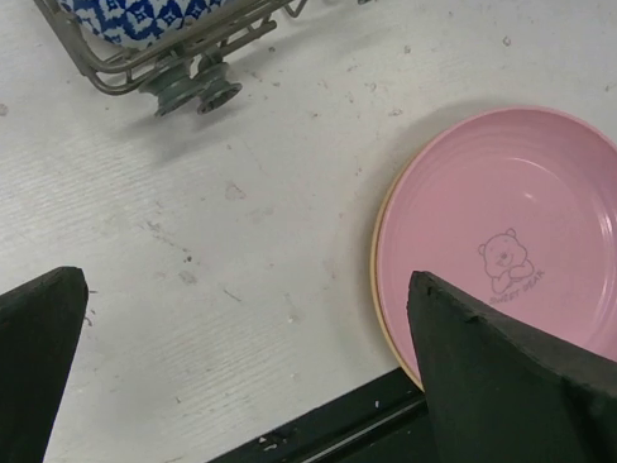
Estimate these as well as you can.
Across, is the small bear drawing near (502, 252) bigger than 0.06 m? Return a boolean.
=> false
The pink plate near (517, 211) — depth?
=> roughly 0.369 m
What distance separates the small bear drawing near (502, 252) from the camera?
=> roughly 0.367 m
